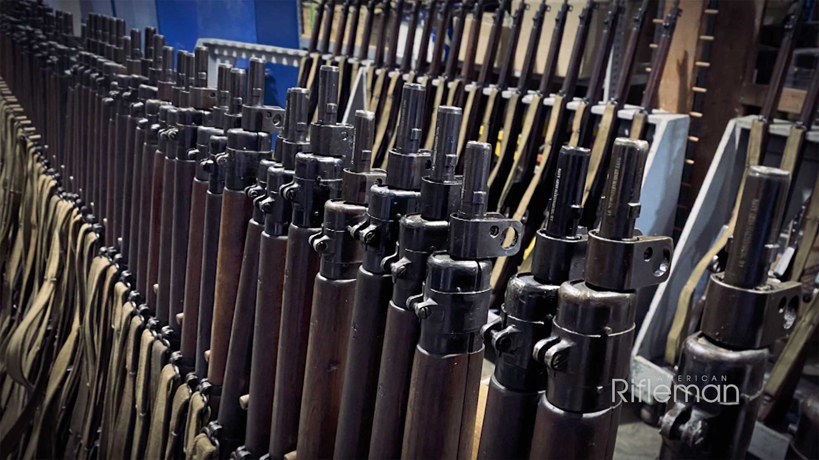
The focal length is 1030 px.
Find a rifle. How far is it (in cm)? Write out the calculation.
Position in the image: (236, 261)
Edge pixels: (220, 452), (256, 58)
Apparent size = √((256 − 220)² + (452 − 58)²) = 396 px
Actual size ≈ 38.0 cm
Depth = focal length × actual size ÷ apparent size = 1030 × 38.0 ÷ 396 = 98.8 cm
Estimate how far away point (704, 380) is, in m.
0.630
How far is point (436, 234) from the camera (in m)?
0.755
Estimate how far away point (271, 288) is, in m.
0.930
